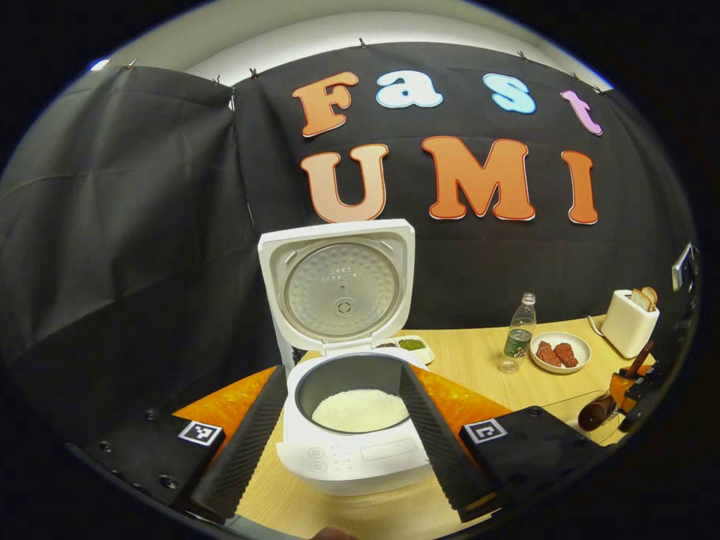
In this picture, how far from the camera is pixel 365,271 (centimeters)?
38.1
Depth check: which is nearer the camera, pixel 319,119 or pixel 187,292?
pixel 187,292
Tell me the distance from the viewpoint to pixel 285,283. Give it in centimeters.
35.9
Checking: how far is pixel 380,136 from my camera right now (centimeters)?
68.8
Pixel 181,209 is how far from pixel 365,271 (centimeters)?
64.9
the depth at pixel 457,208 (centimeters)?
67.5
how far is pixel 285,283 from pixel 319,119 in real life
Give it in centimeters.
77.8
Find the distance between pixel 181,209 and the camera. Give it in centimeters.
58.5
